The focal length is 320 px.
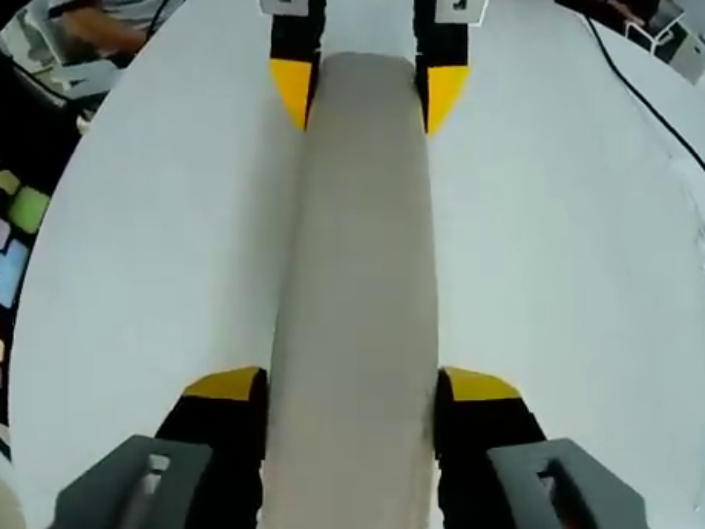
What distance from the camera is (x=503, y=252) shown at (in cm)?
16.6

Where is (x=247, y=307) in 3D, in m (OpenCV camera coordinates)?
(-0.050, 0.021, 0.149)

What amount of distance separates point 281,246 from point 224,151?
7.6cm

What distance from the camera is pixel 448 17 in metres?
0.108

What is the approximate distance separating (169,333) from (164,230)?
58 millimetres

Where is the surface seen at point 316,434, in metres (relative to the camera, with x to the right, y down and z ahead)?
(-0.010, 0.050, 0.085)

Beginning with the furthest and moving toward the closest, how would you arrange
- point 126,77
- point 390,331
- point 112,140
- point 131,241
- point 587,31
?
1. point 587,31
2. point 126,77
3. point 112,140
4. point 131,241
5. point 390,331

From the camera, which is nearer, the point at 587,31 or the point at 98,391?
the point at 98,391

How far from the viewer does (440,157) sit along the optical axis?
18.6 centimetres

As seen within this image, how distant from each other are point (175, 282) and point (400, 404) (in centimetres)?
12.5

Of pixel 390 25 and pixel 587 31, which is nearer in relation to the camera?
pixel 390 25

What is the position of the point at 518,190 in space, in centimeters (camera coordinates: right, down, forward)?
(10.5, -4.4, 18.1)

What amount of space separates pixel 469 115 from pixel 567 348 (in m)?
0.167

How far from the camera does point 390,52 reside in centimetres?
22.2

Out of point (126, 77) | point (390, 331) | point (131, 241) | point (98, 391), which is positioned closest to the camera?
point (390, 331)

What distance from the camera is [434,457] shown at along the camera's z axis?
0.277 feet

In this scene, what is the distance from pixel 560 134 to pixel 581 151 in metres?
0.023

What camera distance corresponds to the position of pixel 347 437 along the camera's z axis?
85 millimetres

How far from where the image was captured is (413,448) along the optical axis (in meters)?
0.084

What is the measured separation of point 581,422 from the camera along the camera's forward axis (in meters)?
0.133

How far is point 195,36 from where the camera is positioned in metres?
0.227

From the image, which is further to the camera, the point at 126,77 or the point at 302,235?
the point at 126,77

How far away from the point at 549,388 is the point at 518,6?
0.463 meters
